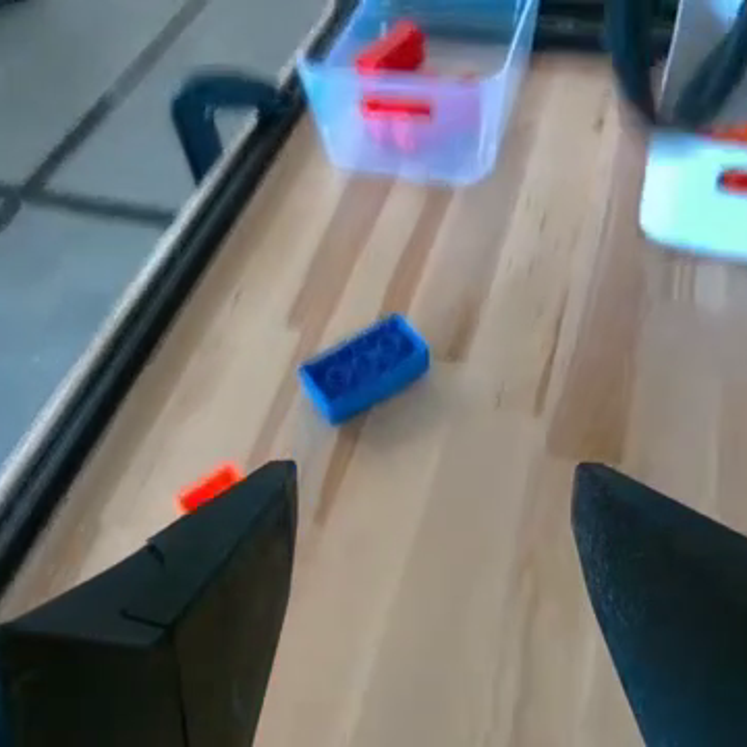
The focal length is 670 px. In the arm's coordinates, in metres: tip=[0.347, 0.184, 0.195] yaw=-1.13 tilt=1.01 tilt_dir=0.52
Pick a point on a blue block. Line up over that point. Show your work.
Blue block: pixel (376, 362)
Spot straight below the gripper: (471, 733)
Error right in the image ≈ -0.037 m
Error up in the image ≈ 0.177 m
Image right, in the arm's axes = (cos(yaw), sin(yaw)) = (cos(-1.13), sin(-1.13)) = (0.427, -0.904)
Image up, in the arm's axes = (-sin(yaw), cos(yaw)) = (0.904, 0.427)
Move = error right * image right + error up * image up = -0.037 * (0.427, -0.904) + 0.177 * (0.904, 0.427) = (0.144, 0.109) m
New position = tip + move = (0.347, 0.184) + (0.144, 0.109) = (0.491, 0.293) m
Length of the move = sqrt(0.144^2 + 0.109^2) = 0.181 m
Lined up before the move (within 0.02 m)? 0.181 >= 0.02, so no
